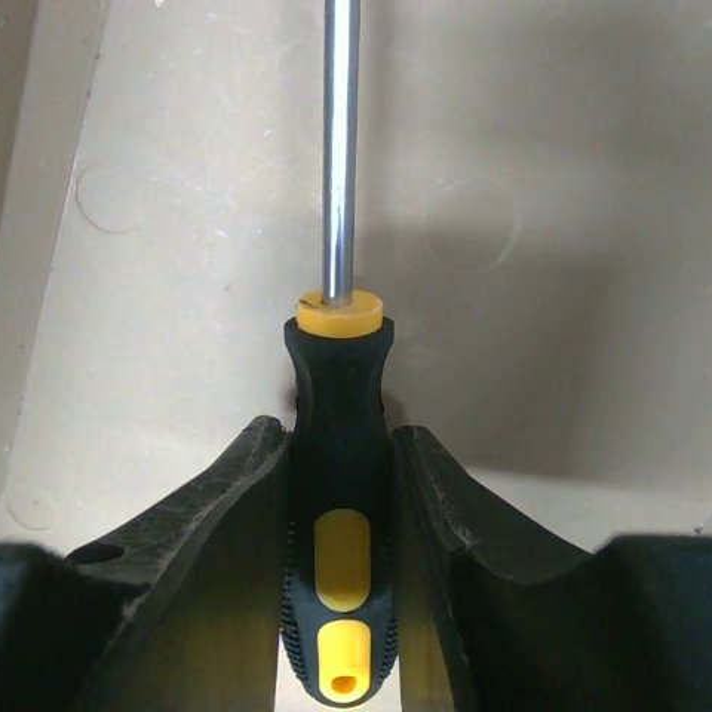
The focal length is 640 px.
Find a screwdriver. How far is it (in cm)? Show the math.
Location: (338, 629)
Edge pixels: (289, 353), (386, 353)
Span in pixels = 386 - 289 = 97 px
Real span ~ 1.9 cm
Distance from the camera = focal length * real span / span in pixels = 640 * 1.9 / 97 = 12.5 cm
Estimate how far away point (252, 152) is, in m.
0.128
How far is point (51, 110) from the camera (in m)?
0.126
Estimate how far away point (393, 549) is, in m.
0.126
